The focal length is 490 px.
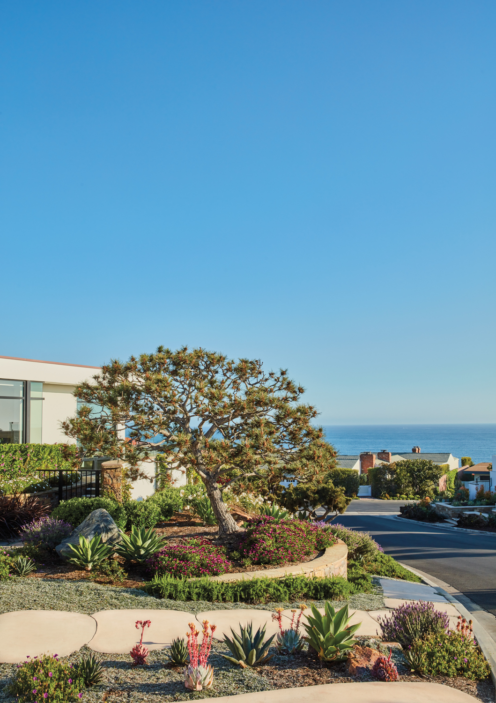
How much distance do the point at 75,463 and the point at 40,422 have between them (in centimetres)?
847

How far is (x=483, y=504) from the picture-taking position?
28.6 meters

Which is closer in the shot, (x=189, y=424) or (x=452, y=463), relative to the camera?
(x=189, y=424)

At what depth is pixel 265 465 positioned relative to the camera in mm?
10078

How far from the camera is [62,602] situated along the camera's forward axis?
6.98 m

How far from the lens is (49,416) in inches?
732

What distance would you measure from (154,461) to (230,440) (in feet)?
5.05

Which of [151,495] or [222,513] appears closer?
[222,513]

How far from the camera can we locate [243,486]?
11.8m

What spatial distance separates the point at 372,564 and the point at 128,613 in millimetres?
6778

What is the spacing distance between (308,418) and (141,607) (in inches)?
186

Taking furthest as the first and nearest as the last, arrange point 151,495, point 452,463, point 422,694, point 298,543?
point 452,463
point 151,495
point 298,543
point 422,694

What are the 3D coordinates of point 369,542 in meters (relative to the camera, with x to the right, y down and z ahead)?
(2.98, 4.71, 12.16)

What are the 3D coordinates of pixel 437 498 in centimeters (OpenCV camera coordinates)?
(1489, 1156, 3878)

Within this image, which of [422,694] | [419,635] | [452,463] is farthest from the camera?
[452,463]

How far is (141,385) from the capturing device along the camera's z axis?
9945 mm

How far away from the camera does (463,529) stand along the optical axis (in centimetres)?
2369

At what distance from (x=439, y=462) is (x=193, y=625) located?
67994 mm

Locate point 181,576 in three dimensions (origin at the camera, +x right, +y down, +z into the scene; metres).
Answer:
(-1.13, 3.80, 8.35)

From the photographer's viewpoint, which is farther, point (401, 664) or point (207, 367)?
point (207, 367)

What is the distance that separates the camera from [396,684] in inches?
195

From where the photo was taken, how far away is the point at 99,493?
1314 cm

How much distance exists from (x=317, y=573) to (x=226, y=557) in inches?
69.7
